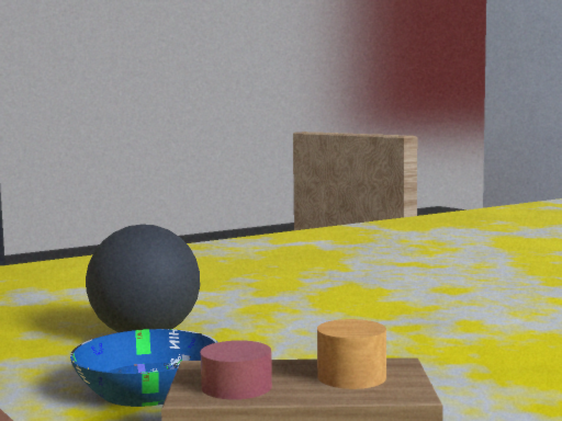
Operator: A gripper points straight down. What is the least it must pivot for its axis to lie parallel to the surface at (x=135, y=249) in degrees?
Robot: approximately 44°
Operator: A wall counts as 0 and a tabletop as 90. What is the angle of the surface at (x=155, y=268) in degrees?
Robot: approximately 25°
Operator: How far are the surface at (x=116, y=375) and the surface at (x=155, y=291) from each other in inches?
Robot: approximately 3 inches
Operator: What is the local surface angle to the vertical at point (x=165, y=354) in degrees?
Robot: approximately 37°
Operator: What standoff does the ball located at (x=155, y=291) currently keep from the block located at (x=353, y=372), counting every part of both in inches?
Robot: approximately 4 inches
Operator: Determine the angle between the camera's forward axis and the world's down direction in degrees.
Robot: approximately 82°
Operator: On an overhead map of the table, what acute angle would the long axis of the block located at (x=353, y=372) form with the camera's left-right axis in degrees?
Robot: approximately 0°
